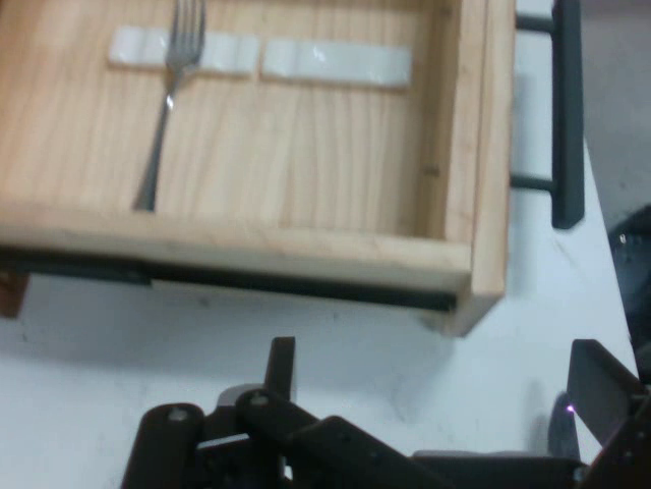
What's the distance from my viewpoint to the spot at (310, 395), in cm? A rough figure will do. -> About 38 centimetres.
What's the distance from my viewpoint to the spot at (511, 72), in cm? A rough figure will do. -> About 36 centimetres.
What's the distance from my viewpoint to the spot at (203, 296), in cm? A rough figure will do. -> About 41 centimetres.
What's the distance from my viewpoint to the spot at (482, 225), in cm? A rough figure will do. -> About 32 centimetres.
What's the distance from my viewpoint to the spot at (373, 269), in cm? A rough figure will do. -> About 32 centimetres.
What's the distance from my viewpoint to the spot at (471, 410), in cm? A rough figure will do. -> About 38 centimetres.
